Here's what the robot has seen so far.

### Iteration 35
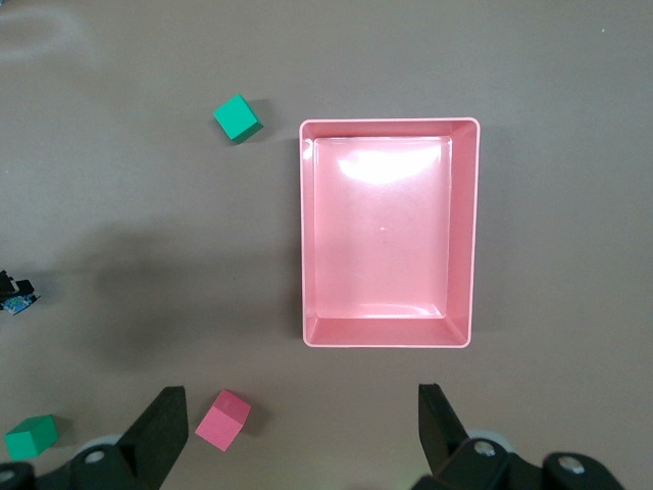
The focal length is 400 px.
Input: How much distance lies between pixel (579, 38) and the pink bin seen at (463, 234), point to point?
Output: Around 0.344 m.

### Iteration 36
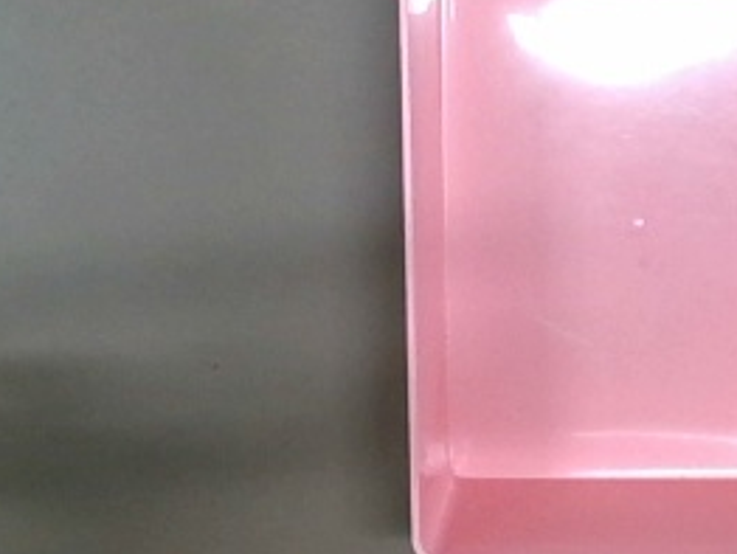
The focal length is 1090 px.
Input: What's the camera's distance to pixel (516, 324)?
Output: Around 0.631 m.

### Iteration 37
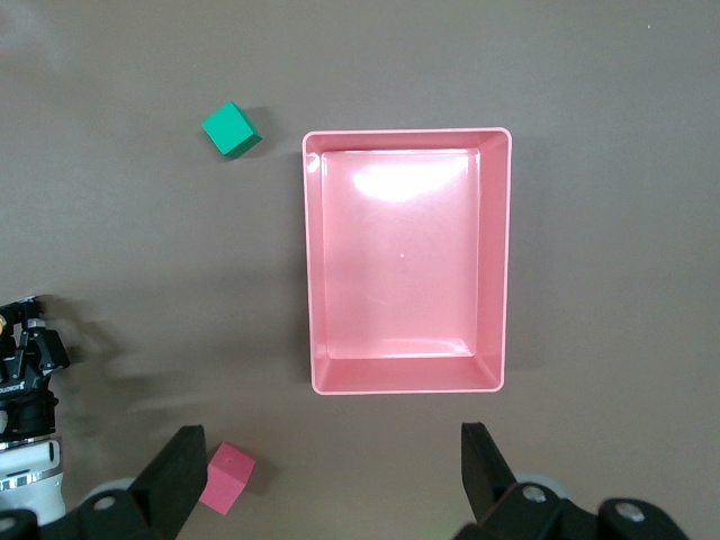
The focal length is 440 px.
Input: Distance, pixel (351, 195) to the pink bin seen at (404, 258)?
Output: Around 0.116 m.
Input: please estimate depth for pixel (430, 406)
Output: Around 0.660 m.
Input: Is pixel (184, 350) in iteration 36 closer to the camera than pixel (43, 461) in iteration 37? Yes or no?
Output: No.
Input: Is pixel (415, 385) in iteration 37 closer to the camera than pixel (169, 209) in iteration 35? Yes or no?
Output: Yes.
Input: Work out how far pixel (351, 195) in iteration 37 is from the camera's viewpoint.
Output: Around 0.610 m.
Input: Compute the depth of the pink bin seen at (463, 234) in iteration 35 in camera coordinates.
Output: Around 0.586 m.
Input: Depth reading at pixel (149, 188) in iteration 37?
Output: Around 0.614 m.
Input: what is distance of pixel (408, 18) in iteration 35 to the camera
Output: Around 0.598 m.
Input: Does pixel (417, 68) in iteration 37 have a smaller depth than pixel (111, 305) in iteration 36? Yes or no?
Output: Yes.
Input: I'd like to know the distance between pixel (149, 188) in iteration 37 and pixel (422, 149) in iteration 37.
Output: Around 0.388 m.
